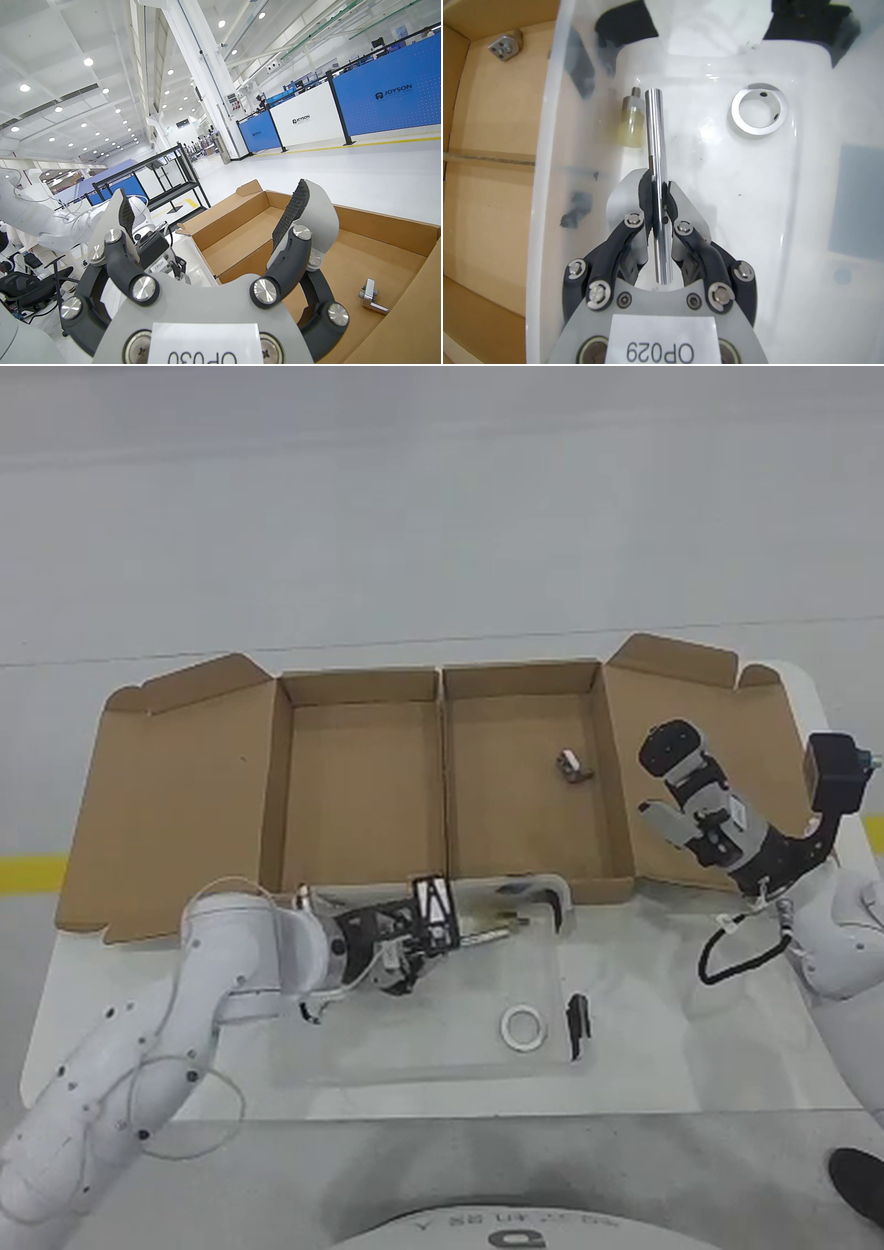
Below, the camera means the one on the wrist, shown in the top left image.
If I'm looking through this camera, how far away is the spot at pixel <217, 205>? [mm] The depth is 776 millimeters.
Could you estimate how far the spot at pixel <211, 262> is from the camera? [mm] The depth is 477 millimeters.
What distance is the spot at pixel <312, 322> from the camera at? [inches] Approximately 2.5 inches.
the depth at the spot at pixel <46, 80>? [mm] Approximately 3194 millimeters.
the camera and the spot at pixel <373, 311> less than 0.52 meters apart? yep
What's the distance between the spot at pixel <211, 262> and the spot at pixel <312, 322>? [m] That's roughly 0.453 meters.
